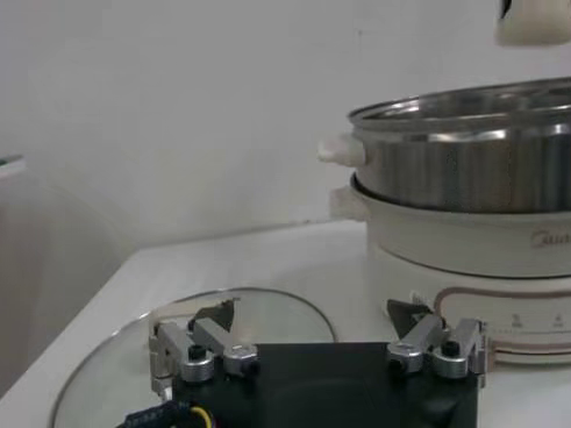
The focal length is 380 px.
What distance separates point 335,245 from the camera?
633mm

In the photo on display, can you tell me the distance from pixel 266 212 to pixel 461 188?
48.4 cm

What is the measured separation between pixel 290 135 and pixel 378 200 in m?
0.375

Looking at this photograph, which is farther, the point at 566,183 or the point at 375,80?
the point at 375,80

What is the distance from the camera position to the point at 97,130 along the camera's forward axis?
69.4 cm

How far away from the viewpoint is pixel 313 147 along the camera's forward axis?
699 millimetres

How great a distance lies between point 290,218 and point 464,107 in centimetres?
36.6

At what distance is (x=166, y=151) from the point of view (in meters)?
0.705

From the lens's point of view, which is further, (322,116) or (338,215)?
(322,116)

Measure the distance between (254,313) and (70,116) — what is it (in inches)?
19.82

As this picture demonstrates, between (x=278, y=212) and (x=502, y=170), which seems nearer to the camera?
(x=502, y=170)

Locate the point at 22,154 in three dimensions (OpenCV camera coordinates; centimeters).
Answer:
(-48.5, -11.0, 70.8)

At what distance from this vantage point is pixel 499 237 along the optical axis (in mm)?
286

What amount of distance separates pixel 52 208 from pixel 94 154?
14.5 cm

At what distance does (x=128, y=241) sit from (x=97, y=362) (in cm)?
36.4

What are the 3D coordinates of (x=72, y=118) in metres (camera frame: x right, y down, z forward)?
(-0.381, -0.171, 0.687)

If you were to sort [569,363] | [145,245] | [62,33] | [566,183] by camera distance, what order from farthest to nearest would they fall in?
[145,245]
[62,33]
[569,363]
[566,183]

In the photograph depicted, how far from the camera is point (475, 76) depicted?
654mm

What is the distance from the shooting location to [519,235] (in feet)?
0.920

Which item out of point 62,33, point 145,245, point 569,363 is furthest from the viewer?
point 145,245

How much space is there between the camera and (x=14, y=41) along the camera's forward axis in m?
0.648

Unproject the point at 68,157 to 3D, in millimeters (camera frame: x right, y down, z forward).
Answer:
(-402, -104, 710)

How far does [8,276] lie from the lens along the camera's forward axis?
789 millimetres
